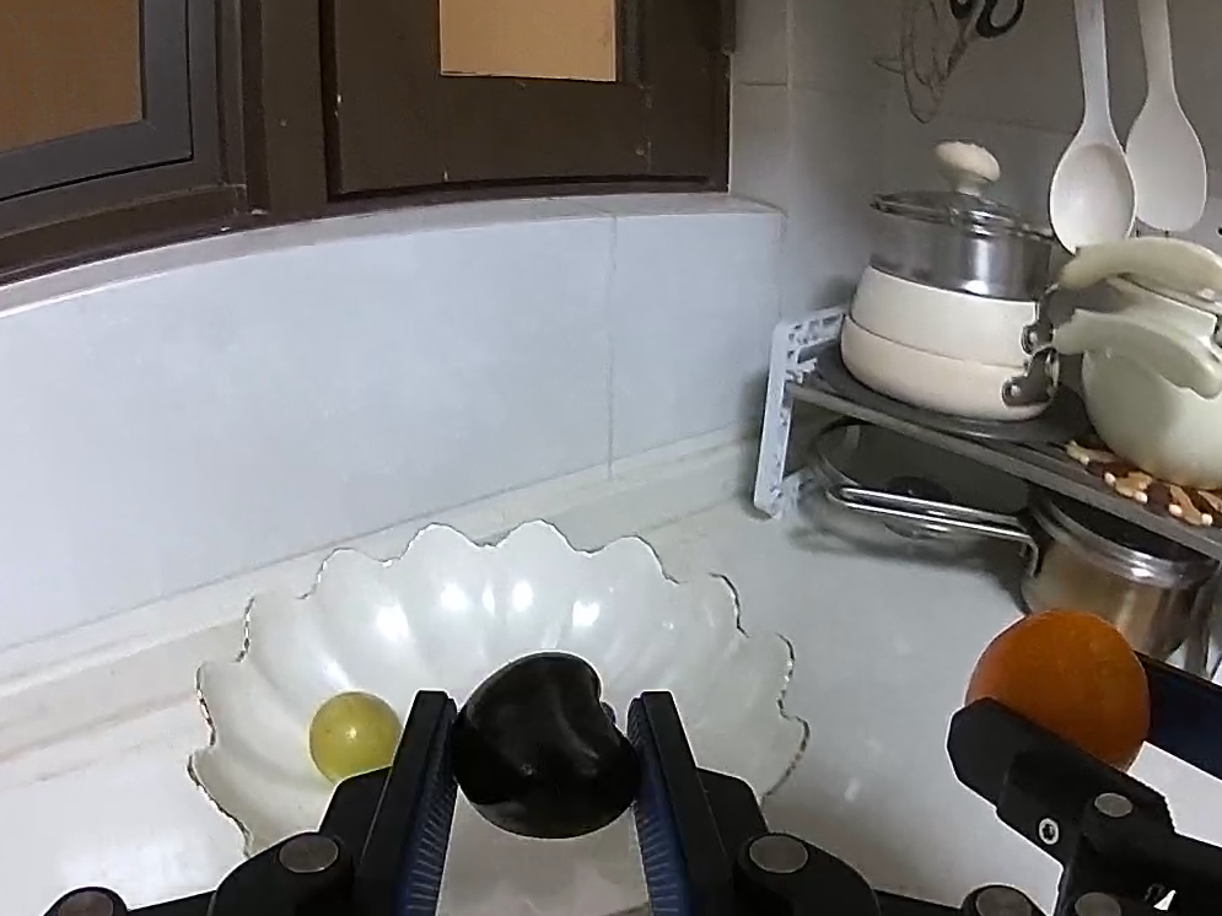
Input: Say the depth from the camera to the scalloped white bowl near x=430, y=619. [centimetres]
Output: approx. 44.1cm
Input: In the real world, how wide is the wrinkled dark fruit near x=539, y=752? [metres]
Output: approx. 0.025m
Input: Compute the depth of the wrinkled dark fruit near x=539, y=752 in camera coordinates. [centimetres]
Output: approx. 10.3cm
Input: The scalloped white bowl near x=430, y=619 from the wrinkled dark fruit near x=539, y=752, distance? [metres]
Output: approx. 0.345m
